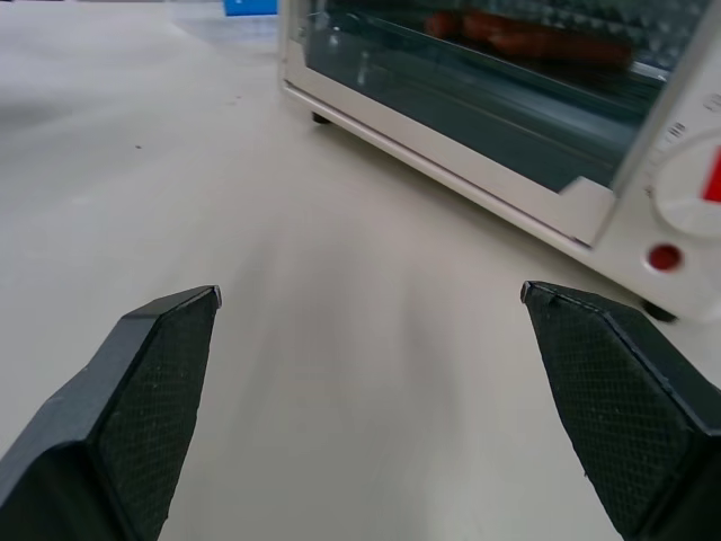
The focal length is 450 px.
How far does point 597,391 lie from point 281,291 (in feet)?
0.516

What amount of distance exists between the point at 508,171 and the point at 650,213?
6.9cm

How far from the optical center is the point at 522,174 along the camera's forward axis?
225mm

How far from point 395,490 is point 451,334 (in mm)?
79

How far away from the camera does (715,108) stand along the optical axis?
0.157 meters

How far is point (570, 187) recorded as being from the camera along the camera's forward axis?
21.0cm

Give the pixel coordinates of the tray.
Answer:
(563, 74)

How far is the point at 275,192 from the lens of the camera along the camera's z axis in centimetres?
28.0

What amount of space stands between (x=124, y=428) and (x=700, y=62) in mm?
207

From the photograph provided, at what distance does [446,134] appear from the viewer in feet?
0.833

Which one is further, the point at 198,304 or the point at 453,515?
the point at 453,515

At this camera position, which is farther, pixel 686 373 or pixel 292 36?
pixel 292 36

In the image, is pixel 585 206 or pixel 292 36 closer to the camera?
pixel 585 206

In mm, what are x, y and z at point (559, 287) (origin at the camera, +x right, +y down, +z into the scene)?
(44, 4, 95)

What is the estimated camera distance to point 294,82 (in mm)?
327

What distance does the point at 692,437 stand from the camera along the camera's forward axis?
0.057 meters

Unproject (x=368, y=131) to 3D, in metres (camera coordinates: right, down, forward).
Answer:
(0.009, -0.091, 0.292)

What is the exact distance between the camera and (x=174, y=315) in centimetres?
7.8
